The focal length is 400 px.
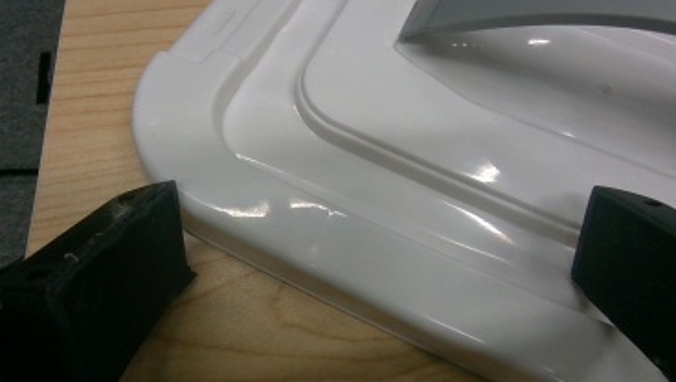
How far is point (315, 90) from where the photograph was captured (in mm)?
116

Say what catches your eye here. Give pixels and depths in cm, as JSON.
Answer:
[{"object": "white lid", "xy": [465, 149], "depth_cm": 11.1}]

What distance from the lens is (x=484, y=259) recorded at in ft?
0.332

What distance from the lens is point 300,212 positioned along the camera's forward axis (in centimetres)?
9.7

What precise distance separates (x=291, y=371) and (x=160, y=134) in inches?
2.65

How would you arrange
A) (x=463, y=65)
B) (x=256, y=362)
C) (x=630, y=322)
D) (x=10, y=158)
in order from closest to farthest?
(x=630, y=322) < (x=256, y=362) < (x=463, y=65) < (x=10, y=158)

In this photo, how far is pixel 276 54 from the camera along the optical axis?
123mm

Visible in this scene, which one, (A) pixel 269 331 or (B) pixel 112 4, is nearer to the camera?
(A) pixel 269 331

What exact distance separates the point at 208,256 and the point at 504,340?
74 mm

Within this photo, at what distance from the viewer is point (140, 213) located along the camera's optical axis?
0.227 feet

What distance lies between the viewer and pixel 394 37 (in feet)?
0.417

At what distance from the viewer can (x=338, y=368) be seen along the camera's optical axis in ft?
0.309

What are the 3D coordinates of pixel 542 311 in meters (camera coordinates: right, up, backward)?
(0.046, -0.027, -0.088)

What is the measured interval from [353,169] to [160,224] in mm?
53

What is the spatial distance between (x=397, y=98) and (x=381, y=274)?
5.4 cm

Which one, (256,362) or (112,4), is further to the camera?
(112,4)

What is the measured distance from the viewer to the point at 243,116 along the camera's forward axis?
0.370 ft

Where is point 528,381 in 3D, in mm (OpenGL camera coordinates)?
(42, -42, -87)
